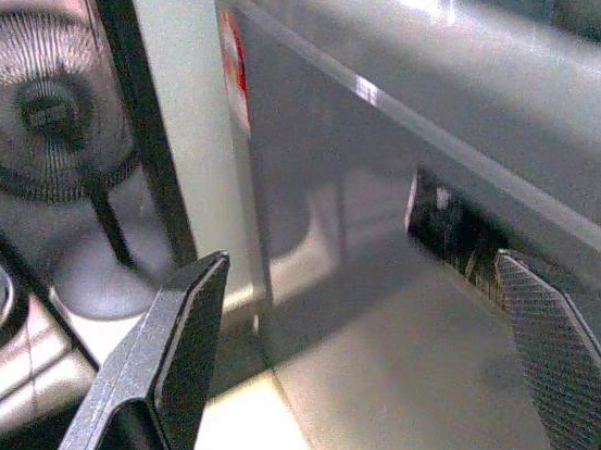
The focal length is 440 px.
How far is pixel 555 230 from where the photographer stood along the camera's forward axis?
6.95 inches

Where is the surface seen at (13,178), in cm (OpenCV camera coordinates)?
(-50.6, -8.2, 79.2)

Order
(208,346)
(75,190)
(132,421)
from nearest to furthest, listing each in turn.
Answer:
(132,421) → (208,346) → (75,190)

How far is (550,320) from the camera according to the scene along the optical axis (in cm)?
8.7

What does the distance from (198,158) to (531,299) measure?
0.693 metres

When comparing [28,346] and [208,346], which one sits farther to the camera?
[28,346]

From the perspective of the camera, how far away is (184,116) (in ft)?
2.257

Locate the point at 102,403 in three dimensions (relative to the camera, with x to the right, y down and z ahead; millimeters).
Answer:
(-30, 27, 69)

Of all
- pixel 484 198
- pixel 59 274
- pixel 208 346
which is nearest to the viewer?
pixel 208 346

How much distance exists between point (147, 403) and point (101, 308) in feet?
3.540

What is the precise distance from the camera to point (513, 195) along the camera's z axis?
0.188m

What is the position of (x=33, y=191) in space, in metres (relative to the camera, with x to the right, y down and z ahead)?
(-0.487, -0.061, 0.818)

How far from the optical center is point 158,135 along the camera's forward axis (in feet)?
2.284

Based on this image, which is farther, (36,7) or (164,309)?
(36,7)

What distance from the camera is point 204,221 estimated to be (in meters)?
0.817

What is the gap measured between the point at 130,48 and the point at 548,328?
0.646 meters

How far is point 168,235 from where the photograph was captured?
816 millimetres

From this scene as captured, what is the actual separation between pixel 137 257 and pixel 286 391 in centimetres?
52.2

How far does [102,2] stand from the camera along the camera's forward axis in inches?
22.61

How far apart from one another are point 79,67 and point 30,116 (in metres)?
0.123

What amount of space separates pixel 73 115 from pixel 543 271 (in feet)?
2.892

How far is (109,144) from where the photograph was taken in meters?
0.842
